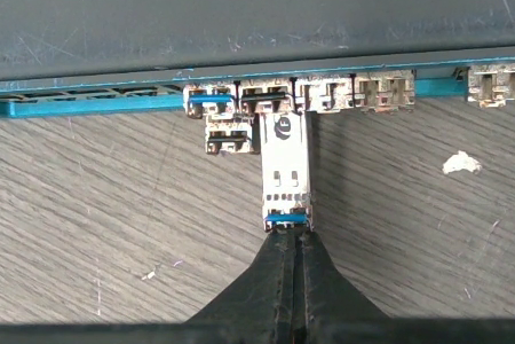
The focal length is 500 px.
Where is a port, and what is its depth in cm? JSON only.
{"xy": [383, 88], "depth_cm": 11.6}
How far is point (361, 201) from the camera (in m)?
0.149
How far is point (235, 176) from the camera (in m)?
0.156
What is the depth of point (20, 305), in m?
0.173
